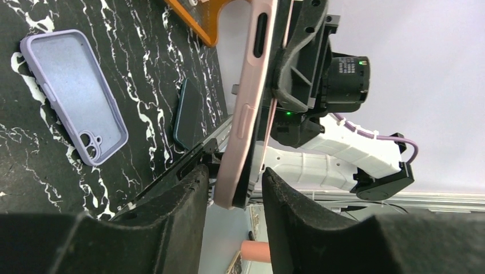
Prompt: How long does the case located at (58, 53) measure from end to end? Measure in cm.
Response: Around 15.1 cm long.

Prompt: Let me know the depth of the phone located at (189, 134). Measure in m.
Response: 0.527 m or so.

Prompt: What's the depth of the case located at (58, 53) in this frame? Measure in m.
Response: Its depth is about 0.265 m.

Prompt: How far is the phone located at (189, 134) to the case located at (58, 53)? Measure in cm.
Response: Around 29.0 cm.

